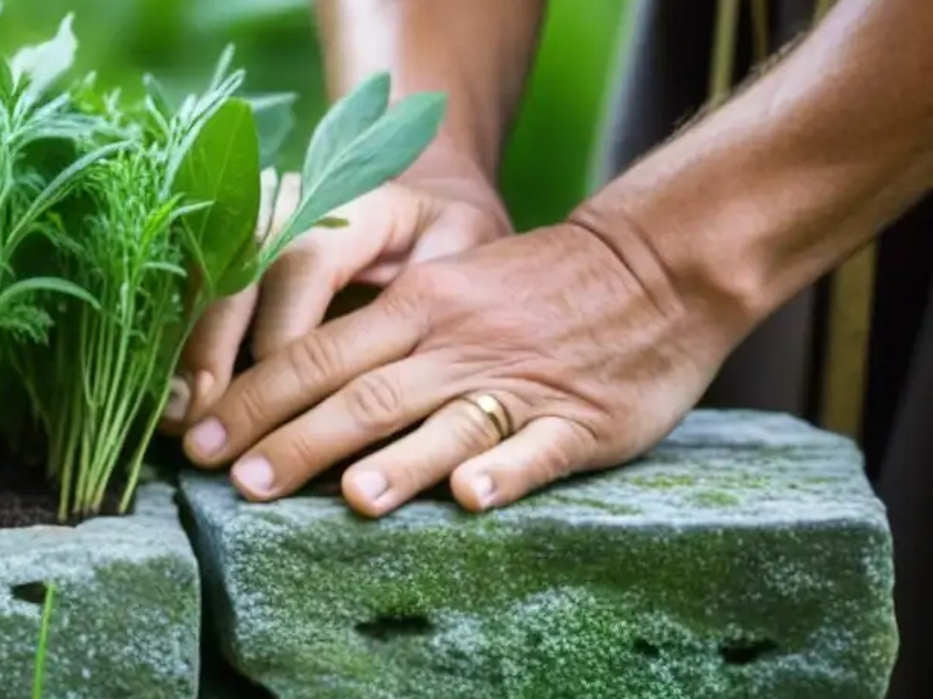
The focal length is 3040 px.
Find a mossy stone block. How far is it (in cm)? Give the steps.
Location: (553, 612)
Edge pixels: (222, 649), (891, 574)
Span in pixels = √((891 - 222)² + (649 - 574)²) = 673 px
Real span ≈ 22.2 cm
Depth = focal length · real span / span in pixels = 3040 · 22.2 / 673 = 100.3 cm
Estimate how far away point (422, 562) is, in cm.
100.6
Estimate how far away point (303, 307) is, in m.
1.103
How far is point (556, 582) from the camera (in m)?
1.005
